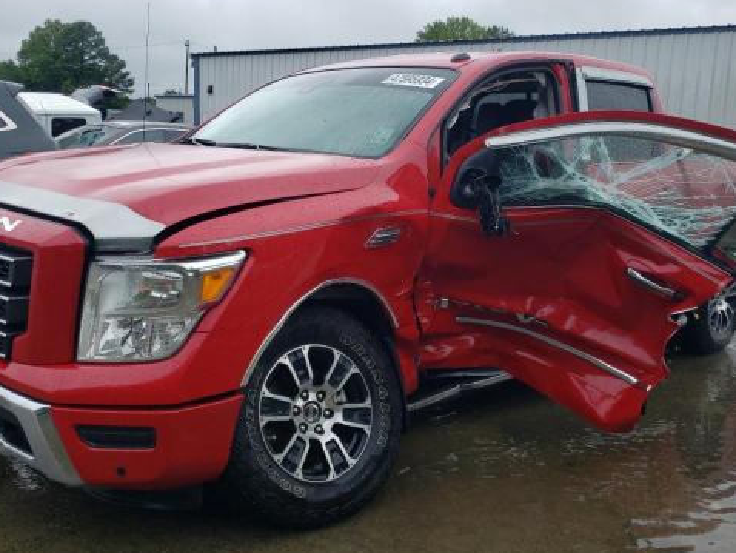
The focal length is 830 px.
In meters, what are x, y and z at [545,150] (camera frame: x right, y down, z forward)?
(0.74, -0.53, 3.48)

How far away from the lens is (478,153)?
11.0ft

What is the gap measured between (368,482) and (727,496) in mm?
1604

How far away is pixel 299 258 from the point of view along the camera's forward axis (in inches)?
114

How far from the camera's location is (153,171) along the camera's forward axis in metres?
3.09

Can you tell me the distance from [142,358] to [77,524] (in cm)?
91

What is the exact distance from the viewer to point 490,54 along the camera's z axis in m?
4.16

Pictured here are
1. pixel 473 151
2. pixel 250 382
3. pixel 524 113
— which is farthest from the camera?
pixel 524 113

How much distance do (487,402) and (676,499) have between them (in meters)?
1.33

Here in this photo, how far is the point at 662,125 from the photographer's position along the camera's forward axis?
316cm

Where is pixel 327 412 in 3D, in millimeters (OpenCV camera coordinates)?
(-153, 507, 3120)

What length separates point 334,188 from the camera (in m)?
3.14

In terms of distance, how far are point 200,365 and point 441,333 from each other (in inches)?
53.5

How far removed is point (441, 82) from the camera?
12.6 feet

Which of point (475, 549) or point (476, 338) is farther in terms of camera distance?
point (476, 338)

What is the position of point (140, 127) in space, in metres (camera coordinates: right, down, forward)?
(-3.05, -2.01, 11.25)

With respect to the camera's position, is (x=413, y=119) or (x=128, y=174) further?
(x=413, y=119)

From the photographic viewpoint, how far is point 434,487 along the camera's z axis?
3544 mm

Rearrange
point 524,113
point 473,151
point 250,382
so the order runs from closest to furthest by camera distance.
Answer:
point 250,382 → point 473,151 → point 524,113

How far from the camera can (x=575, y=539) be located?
314 cm

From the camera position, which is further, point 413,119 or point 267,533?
point 413,119

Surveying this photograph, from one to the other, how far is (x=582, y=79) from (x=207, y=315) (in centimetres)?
270

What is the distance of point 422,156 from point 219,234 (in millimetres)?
1119
